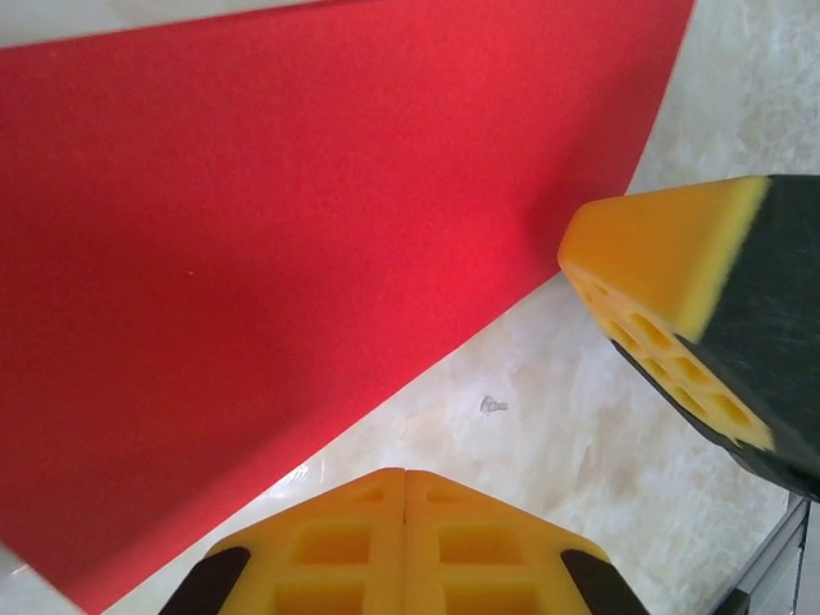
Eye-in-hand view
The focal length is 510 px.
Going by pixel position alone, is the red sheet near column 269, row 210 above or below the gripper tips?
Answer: Above.
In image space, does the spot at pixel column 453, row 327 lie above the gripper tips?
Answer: Yes.
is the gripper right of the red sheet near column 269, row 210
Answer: Yes.
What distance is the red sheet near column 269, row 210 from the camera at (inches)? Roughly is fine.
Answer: Roughly 4 inches.
